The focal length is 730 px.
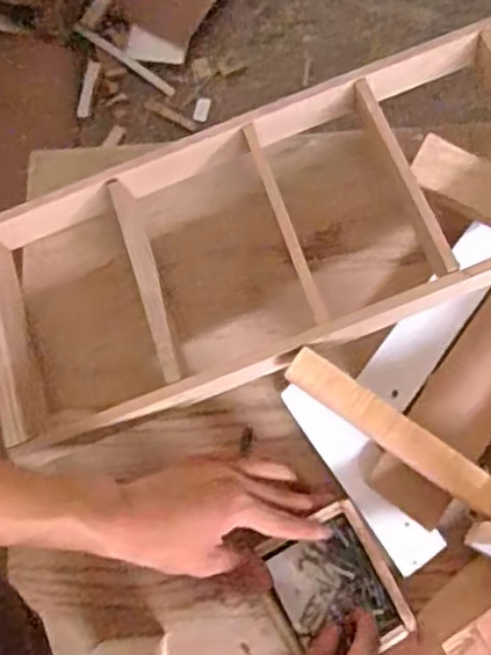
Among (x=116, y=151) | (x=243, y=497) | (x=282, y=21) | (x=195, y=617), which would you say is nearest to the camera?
(x=243, y=497)

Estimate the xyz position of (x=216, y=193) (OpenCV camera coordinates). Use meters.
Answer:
(-0.026, -0.126, 0.674)

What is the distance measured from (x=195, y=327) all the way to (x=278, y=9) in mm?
1151

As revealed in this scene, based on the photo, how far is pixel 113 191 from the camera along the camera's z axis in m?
0.643

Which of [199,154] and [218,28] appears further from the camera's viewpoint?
[218,28]

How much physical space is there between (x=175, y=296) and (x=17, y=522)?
0.840ft

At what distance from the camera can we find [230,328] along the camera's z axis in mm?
665

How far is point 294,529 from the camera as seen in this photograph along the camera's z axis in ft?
1.862

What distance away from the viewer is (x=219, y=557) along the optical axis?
1.846 ft

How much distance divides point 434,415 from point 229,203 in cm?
26.5

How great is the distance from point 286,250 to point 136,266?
0.439 ft

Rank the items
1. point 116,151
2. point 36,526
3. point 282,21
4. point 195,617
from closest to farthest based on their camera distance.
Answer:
1. point 36,526
2. point 195,617
3. point 116,151
4. point 282,21

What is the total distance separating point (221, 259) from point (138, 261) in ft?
0.253

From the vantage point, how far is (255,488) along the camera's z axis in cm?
56.9

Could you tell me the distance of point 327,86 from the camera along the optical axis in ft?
2.037

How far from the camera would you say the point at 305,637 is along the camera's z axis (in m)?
0.584

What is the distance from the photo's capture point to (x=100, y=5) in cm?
155.5

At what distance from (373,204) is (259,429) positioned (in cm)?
23.2

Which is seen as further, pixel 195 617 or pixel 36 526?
pixel 195 617

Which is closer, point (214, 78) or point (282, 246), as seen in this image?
point (282, 246)

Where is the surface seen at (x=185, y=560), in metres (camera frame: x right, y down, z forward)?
(-0.042, 0.166, 0.549)

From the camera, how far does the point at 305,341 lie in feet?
1.875

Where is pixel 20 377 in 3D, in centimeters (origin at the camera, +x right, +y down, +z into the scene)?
(-19.1, 4.1, 65.2)
